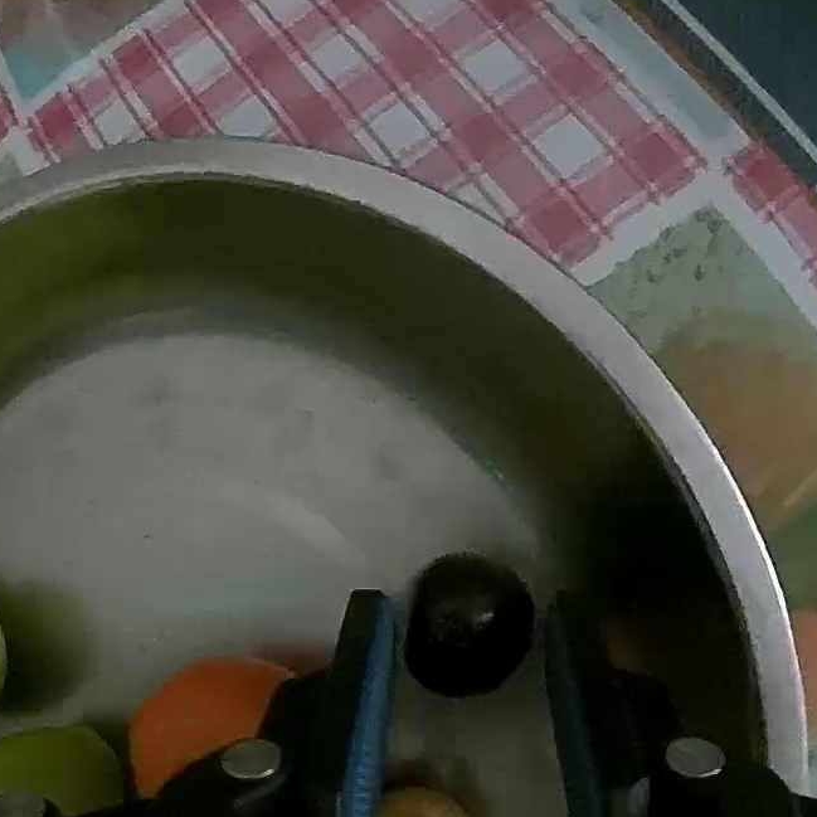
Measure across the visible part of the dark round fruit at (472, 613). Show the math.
True span ≈ 2.4 cm
Edge pixels: (457, 696), (483, 558)
Span in pixels = √((483 - 457)² + (696 - 558)²) = 140 px
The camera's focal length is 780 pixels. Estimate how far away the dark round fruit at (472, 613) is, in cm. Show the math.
Depth = focal length · true span / span in pixels = 780 · 2.4 / 140 = 13.4 cm
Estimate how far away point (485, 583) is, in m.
0.126
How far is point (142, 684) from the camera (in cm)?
15.0
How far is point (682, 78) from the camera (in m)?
0.156
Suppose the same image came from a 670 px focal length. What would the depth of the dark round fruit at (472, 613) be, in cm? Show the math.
Depth = focal length · true span / span in pixels = 670 · 2.4 / 140 = 11.5 cm
